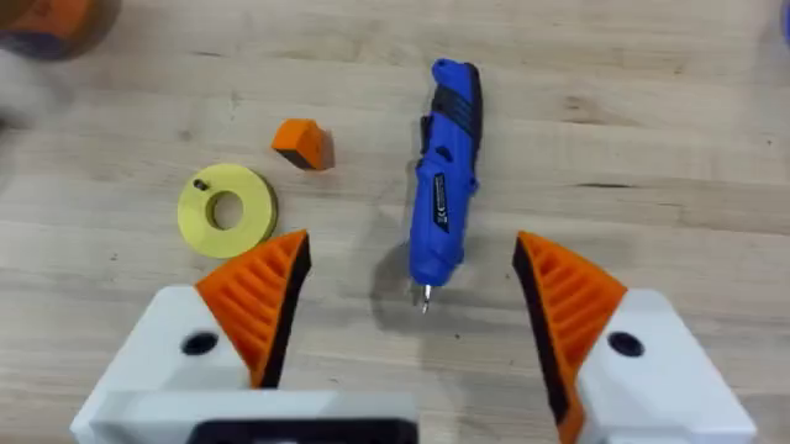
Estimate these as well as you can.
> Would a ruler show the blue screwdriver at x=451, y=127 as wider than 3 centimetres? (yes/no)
Yes.
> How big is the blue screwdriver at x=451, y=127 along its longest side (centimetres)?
20.2
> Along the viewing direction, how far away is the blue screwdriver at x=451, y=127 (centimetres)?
39.8
